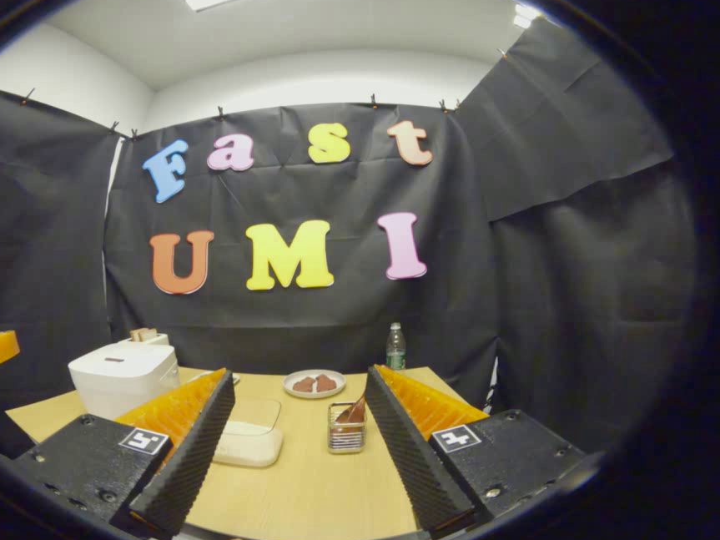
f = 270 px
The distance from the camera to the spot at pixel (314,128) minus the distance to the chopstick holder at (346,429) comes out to 69.5 cm.
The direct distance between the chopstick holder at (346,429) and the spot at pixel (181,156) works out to 145.6 cm.
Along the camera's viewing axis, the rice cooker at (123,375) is 36.1 cm out.
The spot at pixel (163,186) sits 98.9 cm from the camera.
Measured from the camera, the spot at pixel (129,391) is 35.7 cm away.
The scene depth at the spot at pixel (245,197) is 106.8 cm.
